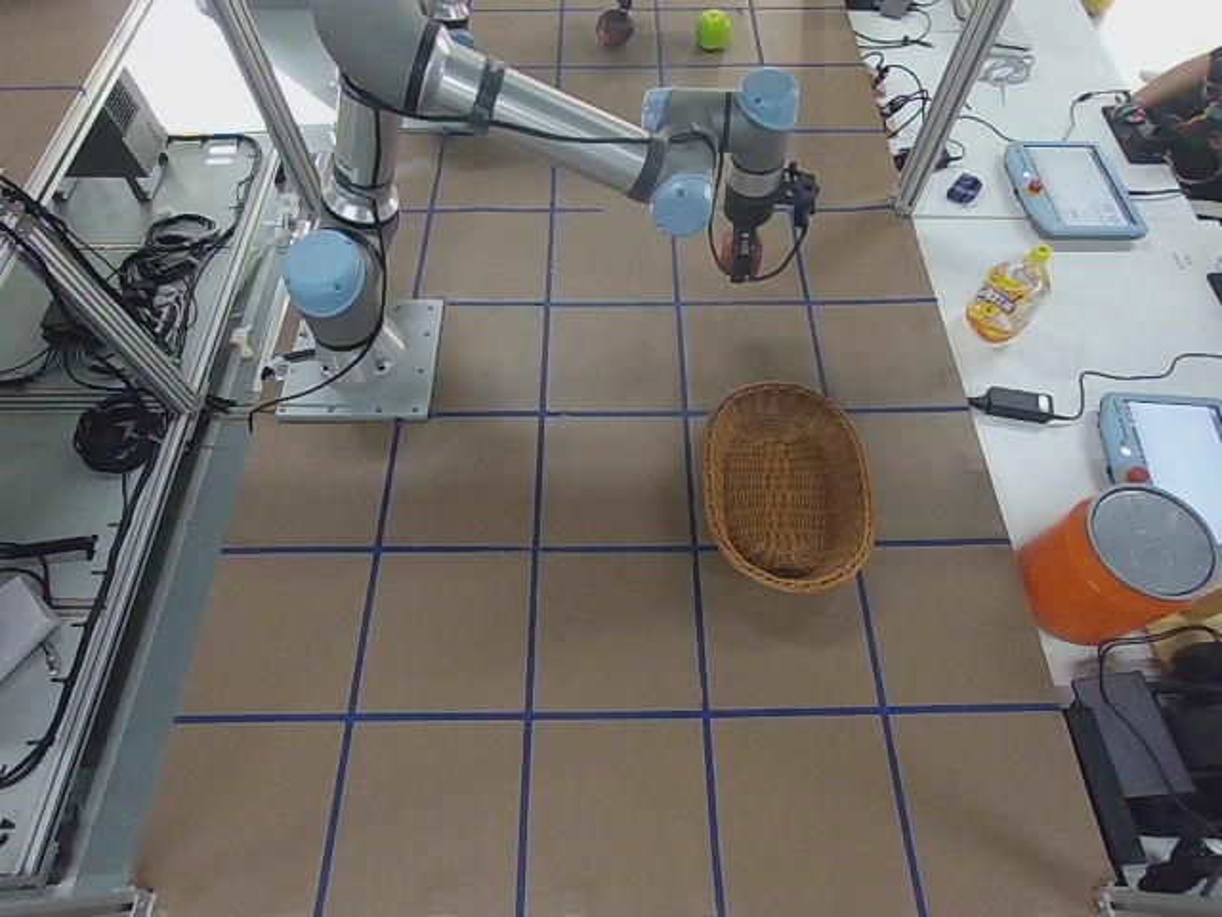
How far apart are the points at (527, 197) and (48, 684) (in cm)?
154.0
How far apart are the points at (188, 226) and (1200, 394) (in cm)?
273.6
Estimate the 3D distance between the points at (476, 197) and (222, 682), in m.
0.993
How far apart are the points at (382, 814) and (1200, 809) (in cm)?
102.8
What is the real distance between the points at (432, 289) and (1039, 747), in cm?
119.2
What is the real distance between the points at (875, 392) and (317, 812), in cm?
103.5
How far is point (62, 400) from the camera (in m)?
1.969
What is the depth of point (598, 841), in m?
0.870
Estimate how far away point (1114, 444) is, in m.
1.187
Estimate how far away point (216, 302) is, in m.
2.167
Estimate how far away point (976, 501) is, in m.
1.093
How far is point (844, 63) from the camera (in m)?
1.660
